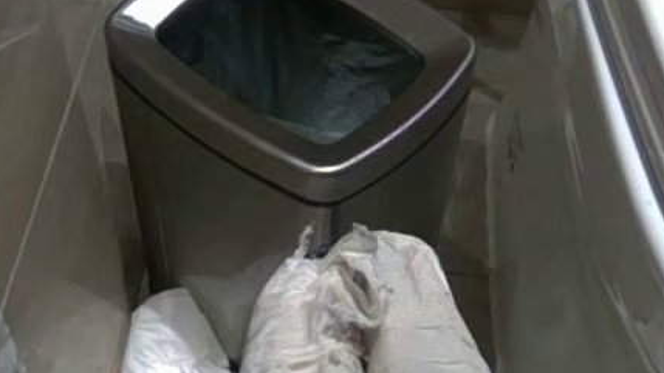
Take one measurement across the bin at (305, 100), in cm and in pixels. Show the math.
Physical size ≈ 26.4 cm
Edges: (136, 201), (443, 18)
Size in pixels = √((443 - 136)² + (201 - 18)²) = 357 px
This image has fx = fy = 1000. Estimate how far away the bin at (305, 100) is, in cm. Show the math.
Depth = focal length × physical size / size in pixels = 1000 × 26.4 / 357 = 73.9 cm
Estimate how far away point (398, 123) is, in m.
0.634
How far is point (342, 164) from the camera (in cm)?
61.3
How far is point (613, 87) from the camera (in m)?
0.471
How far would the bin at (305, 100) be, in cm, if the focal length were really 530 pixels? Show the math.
Depth = focal length × physical size / size in pixels = 530 × 26.4 / 357 = 39.2 cm
